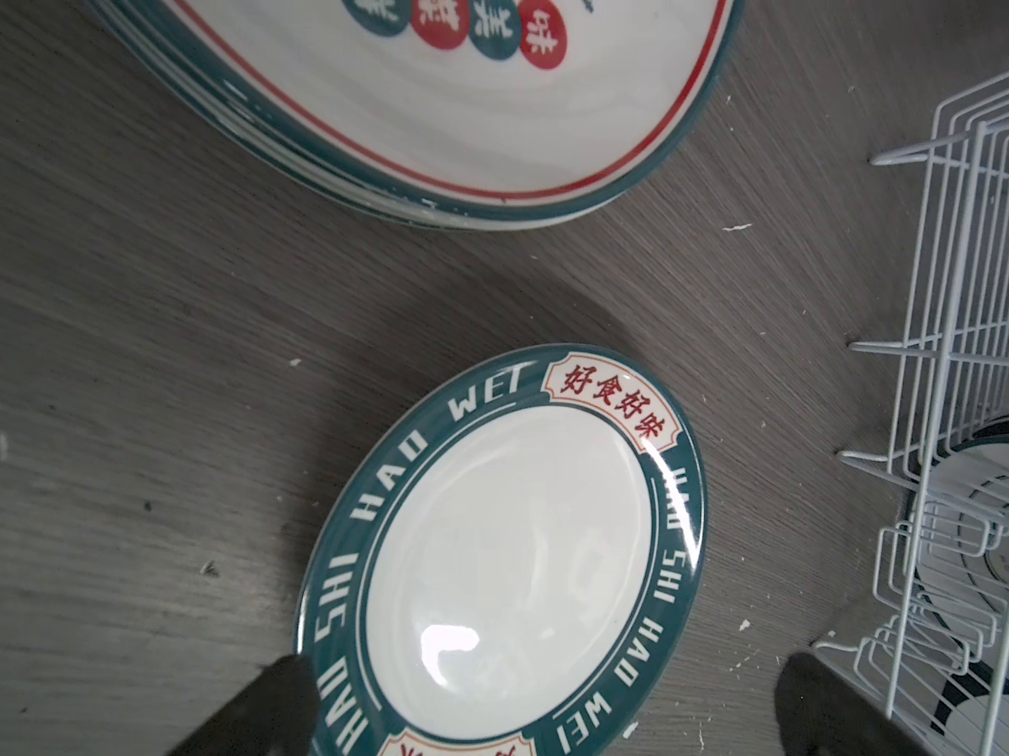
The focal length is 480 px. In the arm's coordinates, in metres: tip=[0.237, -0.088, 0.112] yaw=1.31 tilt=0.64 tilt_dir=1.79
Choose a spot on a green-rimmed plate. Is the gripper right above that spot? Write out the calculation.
Green-rimmed plate: at (507, 567)
Where the gripper would land: (408, 540)
Error right in the picture ≈ 0.039 m
Error up in the picture ≈ -0.021 m
Picture right, in the arm's axes = (cos(yaw), sin(yaw)) = (cos(1.31), sin(1.31)) = (0.258, 0.966)
Picture up, in the arm's axes = (-sin(yaw), cos(yaw)) = (-0.966, 0.258)
Move = error right * picture right + error up * picture up = 0.039 * (0.258, 0.966) + (-0.021) * (-0.966, 0.258) = (0.030, 0.032) m
Goal = tip + move = (0.237, -0.088) + (0.030, 0.032) = (0.267, -0.056) m
Distance to move = sqrt(0.030^2 + 0.032^2) = 0.044 m
Lined up (within 0.02 m)? 0.044 >= 0.02, so no
